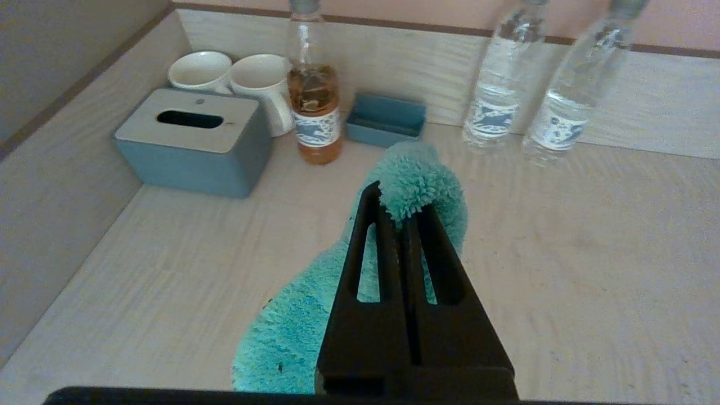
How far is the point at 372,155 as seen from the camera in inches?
22.89

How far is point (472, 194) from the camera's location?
55.6 centimetres

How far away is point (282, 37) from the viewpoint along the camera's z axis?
0.587m

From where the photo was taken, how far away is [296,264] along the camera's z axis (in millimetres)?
477

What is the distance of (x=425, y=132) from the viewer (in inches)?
24.43

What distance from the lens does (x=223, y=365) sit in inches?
16.14

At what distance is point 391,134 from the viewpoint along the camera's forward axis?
0.576 metres

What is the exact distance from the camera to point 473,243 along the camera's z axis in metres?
0.505
